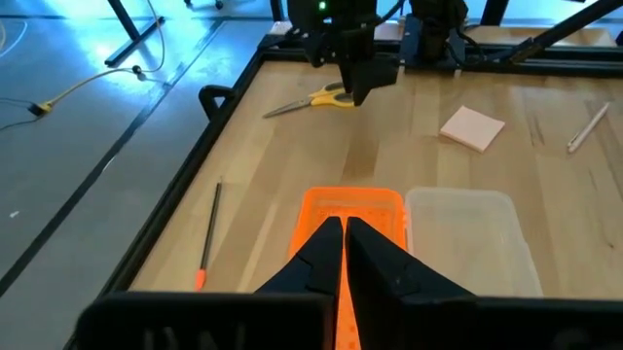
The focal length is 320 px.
- I'd like the distance from the camera to the surface at column 104, row 194. Give it in cm.
- 168.8 cm.
- How far apart are the surface at column 315, row 129 and the surface at column 508, row 133 in real space, point to point? Give it in cm.
- 31.8 cm.
- I'm wondering how far the surface at column 54, row 174 is from the surface at column 608, row 195. Give it in cm.
- 237.9 cm.
- What's the distance to the surface at column 154, row 55 from the camera position? Give it in cm.
- 259.3 cm.
- Tell me: the surface at column 54, row 174 or the surface at column 508, row 133, which is nearer the camera?
- The surface at column 508, row 133.
